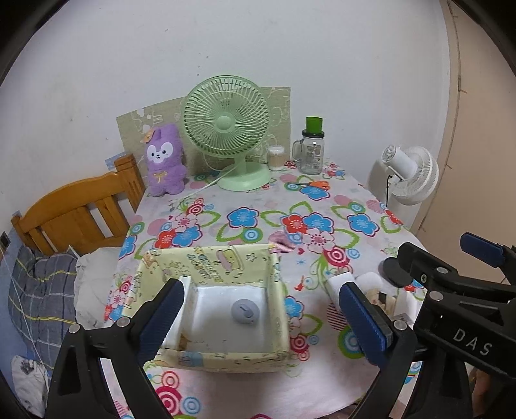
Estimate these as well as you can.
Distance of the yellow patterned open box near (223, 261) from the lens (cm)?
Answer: That's 27.9 cm.
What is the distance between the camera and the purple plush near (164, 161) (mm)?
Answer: 524 mm or so.
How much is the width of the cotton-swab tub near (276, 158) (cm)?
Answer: About 6.6 cm.
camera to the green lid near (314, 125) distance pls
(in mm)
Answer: Roughly 528 mm.
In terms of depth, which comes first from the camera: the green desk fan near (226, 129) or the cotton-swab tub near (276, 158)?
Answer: The closer one is the green desk fan.
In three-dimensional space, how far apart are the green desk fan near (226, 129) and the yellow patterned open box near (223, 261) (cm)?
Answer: Around 30.1 cm.
